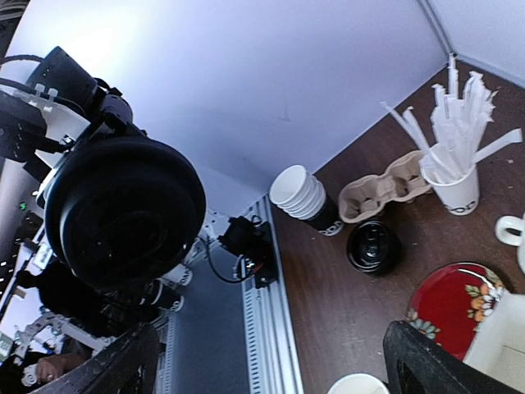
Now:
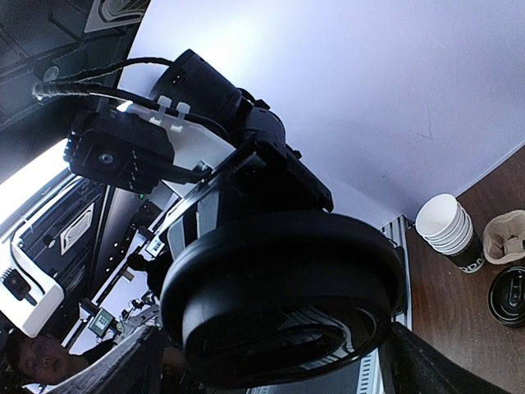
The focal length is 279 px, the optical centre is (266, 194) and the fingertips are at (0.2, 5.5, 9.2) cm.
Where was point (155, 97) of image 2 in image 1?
[31, 85]
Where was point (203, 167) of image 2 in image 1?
[68, 140]
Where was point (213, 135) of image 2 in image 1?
[75, 114]
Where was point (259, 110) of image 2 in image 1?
[112, 96]
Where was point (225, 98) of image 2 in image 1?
[83, 87]
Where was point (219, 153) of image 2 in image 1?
[79, 127]
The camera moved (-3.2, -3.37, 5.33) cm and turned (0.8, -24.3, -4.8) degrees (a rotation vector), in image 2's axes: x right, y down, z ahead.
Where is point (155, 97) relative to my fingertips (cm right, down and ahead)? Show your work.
Same point in image 1: (31, 85)
Lens distortion: too large to triangulate
Depth by eye ≈ 18.5 cm
Right of the camera ≈ -8.2 cm
Down from the camera ≈ -7.1 cm
From the fingertips = (right, down, depth) − fingertips = (-8.2, -7.1, 18.5) − (0.2, 5.5, 9.2) = (-8.4, -12.6, 9.3) cm
Between the fingers? no
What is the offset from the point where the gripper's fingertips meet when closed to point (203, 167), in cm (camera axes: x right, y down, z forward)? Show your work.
Same point in image 1: (68, 140)
Lens distortion: too large to triangulate
Depth by eye ≈ 15.9 cm
Right of the camera = (x − centre x) × depth / focal length = (203 − 266) × 15.9 / 279 = -3.6 cm
Down from the camera = (y − centre y) × depth / focal length = (167 − 194) × 15.9 / 279 = -1.5 cm
From the fingertips = (right, down, depth) − fingertips = (-3.6, -1.5, 15.9) − (0.2, 5.5, 9.2) = (-3.8, -7.0, 6.7) cm
Between the fingers? no
